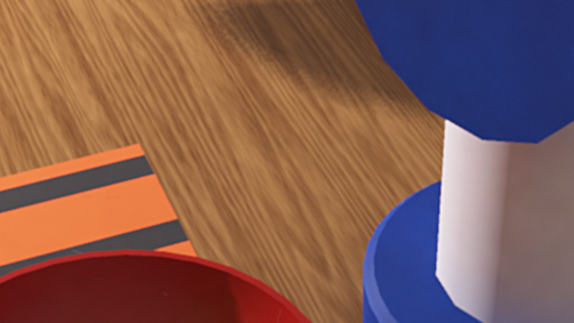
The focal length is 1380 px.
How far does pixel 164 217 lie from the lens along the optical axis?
615 millimetres

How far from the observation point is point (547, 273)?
481mm

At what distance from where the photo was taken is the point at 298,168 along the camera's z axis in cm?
64.0

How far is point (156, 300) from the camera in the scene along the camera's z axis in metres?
0.532

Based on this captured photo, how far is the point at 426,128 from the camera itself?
66.3 centimetres

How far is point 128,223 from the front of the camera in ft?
2.008

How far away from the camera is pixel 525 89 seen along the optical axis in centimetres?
41.2

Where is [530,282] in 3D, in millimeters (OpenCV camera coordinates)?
(86, 43, 486)

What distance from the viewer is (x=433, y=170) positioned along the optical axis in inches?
25.07

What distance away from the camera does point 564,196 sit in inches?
18.12
